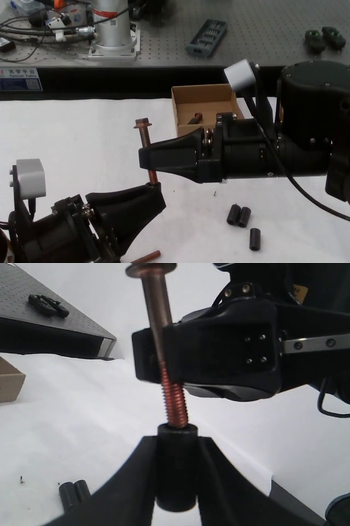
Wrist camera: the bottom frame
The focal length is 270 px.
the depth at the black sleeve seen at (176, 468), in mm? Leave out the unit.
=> 104
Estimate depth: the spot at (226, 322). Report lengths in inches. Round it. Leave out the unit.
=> 5
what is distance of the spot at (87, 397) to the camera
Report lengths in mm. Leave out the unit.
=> 575
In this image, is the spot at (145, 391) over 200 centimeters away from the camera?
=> nope
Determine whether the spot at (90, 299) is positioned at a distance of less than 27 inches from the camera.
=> nope
